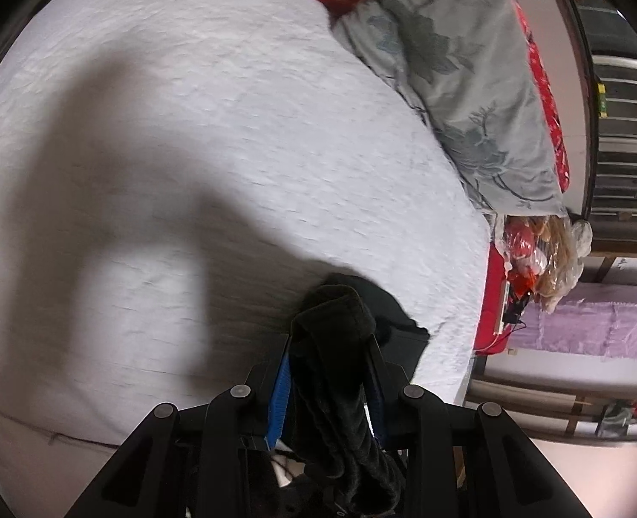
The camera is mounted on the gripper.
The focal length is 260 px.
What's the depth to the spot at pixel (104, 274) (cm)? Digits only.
17.7

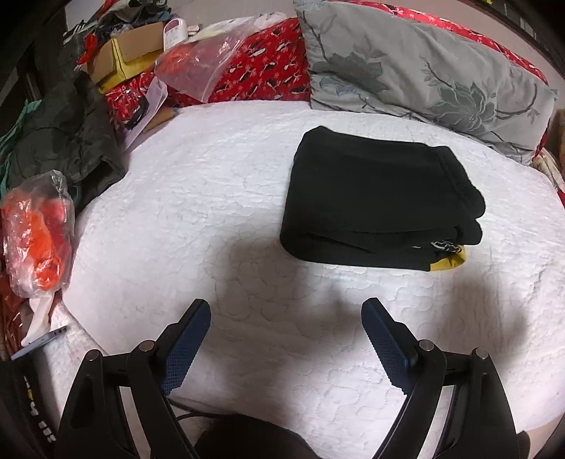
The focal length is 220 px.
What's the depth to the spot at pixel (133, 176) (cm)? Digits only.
39.9

